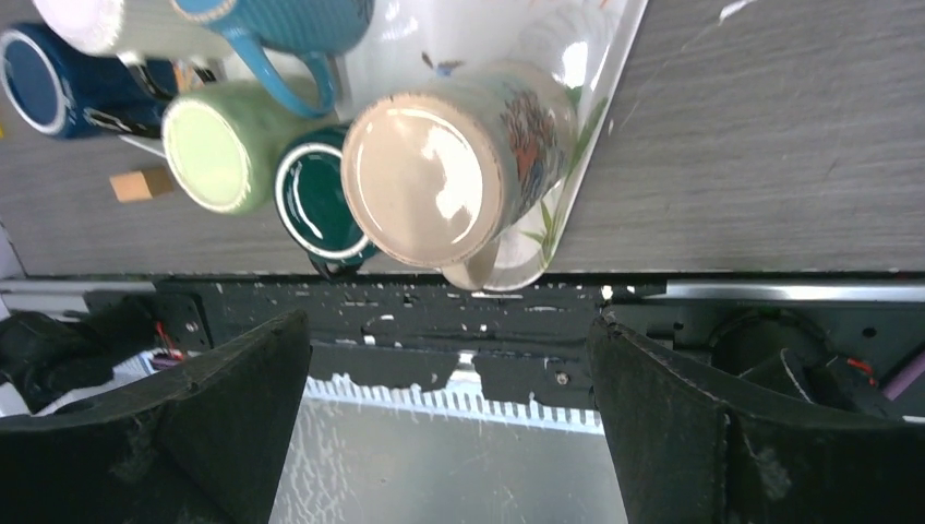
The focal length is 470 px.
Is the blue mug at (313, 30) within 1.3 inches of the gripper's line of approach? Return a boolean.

false

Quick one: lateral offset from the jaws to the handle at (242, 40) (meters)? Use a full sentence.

The lateral offset of the handle at (242, 40) from the gripper fingertips is 0.113 meters left.

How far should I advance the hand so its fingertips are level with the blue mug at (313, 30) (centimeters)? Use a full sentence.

Only counting the approach direction, the blue mug at (313, 30) is forward of the fingertip plane by 20.4 centimeters.

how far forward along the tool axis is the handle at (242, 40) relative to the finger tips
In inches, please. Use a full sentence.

For the fingertips to be even with the handle at (242, 40), the arm must advance 6.9 inches.

